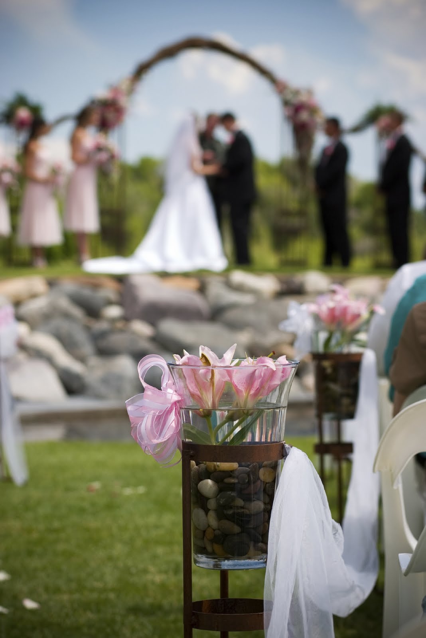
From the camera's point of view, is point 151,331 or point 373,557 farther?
point 151,331

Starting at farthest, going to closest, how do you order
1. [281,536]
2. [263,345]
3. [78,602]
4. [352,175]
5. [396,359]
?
[352,175]
[263,345]
[78,602]
[396,359]
[281,536]

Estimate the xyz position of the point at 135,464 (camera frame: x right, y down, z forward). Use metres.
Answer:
(-0.53, 1.00, 11.79)

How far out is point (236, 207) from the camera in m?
23.0

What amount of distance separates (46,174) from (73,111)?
23690 millimetres

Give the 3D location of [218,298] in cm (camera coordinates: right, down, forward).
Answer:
(7, -24, 2048)

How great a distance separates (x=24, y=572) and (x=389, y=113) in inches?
690

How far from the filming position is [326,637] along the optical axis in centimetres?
340

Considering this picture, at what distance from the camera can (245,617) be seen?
3.42m

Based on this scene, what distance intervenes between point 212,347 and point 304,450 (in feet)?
22.1

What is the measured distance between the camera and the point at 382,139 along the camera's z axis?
2261 cm

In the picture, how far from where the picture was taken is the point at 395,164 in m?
21.7

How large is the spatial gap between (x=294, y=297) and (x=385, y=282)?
3.69 feet

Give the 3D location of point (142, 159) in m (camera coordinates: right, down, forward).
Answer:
(-1.80, -4.07, 43.91)

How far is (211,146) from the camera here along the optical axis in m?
24.1

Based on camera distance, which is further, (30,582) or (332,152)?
(332,152)

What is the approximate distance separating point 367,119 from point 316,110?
6.62 metres

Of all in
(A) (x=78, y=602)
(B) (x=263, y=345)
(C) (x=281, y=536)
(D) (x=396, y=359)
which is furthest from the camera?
(B) (x=263, y=345)

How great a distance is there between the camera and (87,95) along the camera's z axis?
156ft

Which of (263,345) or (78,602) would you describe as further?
(263,345)

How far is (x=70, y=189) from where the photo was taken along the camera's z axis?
23.2 metres

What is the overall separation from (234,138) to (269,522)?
63.0 feet

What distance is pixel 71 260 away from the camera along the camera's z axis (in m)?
30.5
